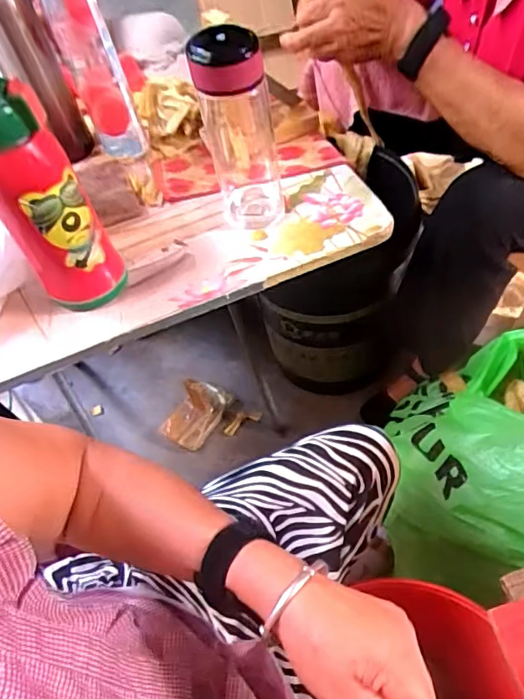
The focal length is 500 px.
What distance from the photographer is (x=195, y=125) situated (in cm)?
81.5

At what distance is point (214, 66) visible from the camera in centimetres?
54.6

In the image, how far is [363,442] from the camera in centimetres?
47.9

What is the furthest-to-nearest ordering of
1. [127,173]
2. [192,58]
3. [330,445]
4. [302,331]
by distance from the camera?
[302,331], [127,173], [192,58], [330,445]

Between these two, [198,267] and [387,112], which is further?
[387,112]

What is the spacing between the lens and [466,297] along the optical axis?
89.1 cm

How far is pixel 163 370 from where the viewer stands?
1226 mm

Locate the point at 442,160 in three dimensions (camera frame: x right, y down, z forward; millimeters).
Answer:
(465, -454, 1328)

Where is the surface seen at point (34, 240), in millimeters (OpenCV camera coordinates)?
(-207, -92, 542)

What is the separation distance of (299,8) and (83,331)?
504mm

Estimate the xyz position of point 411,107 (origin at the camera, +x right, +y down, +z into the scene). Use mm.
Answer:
(281, -420, 986)

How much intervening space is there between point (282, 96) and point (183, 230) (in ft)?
0.90

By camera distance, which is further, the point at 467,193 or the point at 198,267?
the point at 467,193

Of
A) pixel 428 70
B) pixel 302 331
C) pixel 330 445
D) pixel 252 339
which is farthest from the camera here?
pixel 252 339

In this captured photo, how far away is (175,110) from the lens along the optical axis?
84.4cm

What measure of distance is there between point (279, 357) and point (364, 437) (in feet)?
2.10

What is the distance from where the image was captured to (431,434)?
700 mm

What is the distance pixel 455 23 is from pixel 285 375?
2.180 feet

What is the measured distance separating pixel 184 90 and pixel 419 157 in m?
0.73

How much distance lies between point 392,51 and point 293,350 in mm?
528

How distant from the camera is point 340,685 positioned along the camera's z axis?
0.817 ft

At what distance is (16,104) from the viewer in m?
0.49

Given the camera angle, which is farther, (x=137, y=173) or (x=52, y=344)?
(x=137, y=173)
